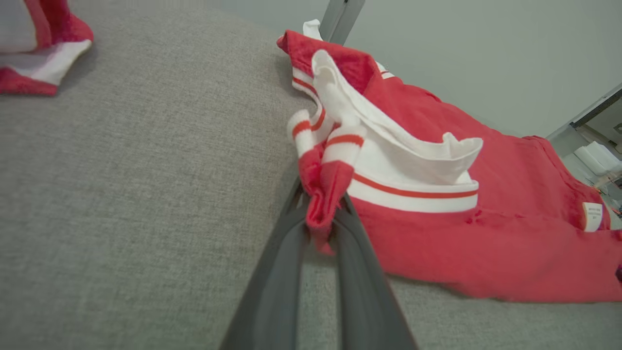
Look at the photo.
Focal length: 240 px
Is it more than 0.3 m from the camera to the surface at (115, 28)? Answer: No.
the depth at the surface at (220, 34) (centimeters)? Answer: Maybe 22.6 cm.
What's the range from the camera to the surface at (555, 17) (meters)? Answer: About 0.576 m from the camera.
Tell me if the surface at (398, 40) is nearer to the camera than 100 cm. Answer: Yes.
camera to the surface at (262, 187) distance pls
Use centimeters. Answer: The camera is 13.6 cm from the surface at (262, 187).
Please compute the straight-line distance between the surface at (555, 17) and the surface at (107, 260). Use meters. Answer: 0.970 m or so.
